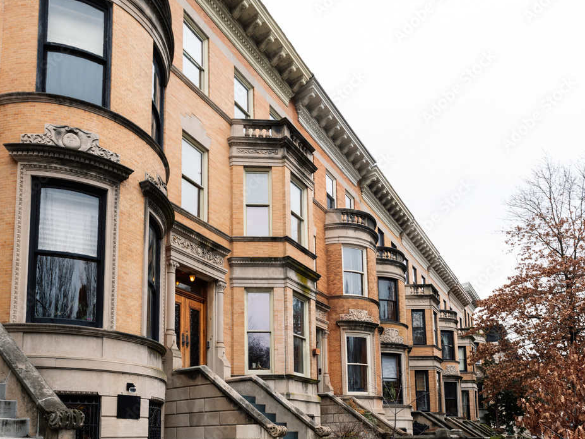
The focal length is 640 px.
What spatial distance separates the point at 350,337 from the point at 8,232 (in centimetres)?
1947

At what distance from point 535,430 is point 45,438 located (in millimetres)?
10249

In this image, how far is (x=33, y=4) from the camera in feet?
38.0

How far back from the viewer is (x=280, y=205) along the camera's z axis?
2025cm

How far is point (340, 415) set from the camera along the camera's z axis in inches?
921

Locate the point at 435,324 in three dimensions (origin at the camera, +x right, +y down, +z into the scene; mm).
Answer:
(9750, 7205, 43830)

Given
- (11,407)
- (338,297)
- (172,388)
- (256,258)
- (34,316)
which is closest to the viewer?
(11,407)

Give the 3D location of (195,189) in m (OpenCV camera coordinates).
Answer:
(-2.80, -0.86, 18.41)

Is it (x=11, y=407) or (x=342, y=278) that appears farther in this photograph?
(x=342, y=278)

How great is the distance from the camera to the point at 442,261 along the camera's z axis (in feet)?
183

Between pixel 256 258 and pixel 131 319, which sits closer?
pixel 131 319

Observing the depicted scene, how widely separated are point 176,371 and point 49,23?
8022 millimetres

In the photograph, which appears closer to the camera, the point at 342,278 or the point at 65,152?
the point at 65,152

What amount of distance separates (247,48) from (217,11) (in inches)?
89.2

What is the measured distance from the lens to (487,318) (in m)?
30.9

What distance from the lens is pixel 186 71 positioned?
1890cm

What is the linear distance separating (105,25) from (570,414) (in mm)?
12408

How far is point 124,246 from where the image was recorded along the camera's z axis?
454 inches

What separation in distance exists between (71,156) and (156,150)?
270 cm

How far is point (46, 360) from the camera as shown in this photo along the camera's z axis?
9.95m

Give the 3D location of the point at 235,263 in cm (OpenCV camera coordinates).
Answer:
(-174, 132, 1937)

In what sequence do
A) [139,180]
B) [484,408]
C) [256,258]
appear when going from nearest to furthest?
[139,180]
[256,258]
[484,408]

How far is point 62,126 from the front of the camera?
36.3 ft
